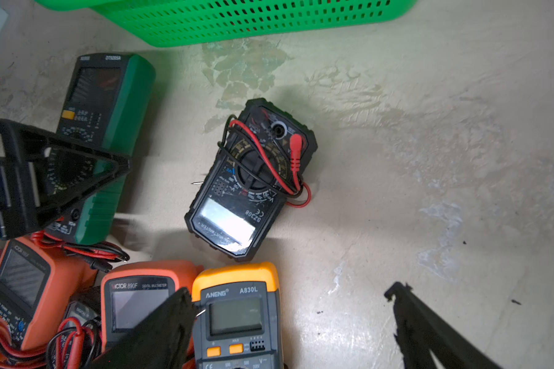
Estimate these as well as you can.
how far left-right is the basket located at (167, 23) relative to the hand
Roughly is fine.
left: 13 cm

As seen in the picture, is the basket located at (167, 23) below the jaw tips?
no

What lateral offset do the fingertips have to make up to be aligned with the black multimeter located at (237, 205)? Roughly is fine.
left: 5 cm

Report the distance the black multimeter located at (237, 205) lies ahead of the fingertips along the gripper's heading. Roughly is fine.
about 8 cm

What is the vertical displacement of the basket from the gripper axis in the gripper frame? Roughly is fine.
up: 13 cm

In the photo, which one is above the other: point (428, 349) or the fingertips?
the fingertips

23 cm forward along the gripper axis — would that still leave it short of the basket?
no

